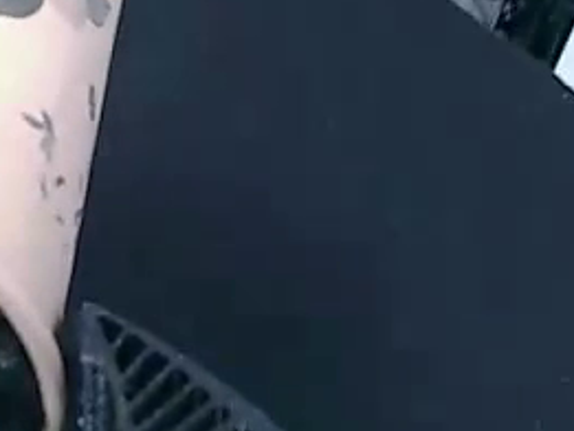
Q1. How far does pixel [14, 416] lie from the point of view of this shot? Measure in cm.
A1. 12.1

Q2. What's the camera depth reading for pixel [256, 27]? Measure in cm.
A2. 44.1

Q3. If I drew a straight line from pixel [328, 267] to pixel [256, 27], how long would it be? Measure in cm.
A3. 11.1

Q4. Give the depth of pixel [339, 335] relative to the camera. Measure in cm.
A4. 41.1

